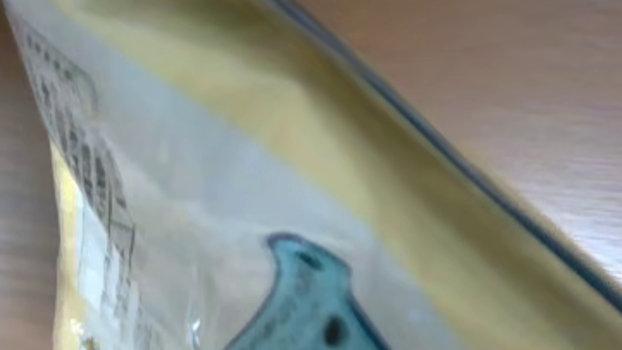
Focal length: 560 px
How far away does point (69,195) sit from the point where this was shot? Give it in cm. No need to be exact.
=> The estimated depth of point (69,195) from the camera is 21 cm.
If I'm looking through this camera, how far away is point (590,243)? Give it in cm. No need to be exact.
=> Point (590,243) lies at roughly 22 cm from the camera.
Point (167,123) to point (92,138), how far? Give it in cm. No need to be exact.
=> distance from point (167,123) to point (92,138) is roughly 3 cm
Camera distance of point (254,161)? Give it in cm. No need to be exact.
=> The camera is separated from point (254,161) by 21 cm.
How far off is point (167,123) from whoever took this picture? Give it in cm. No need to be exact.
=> The range from the camera to point (167,123) is 20 cm.
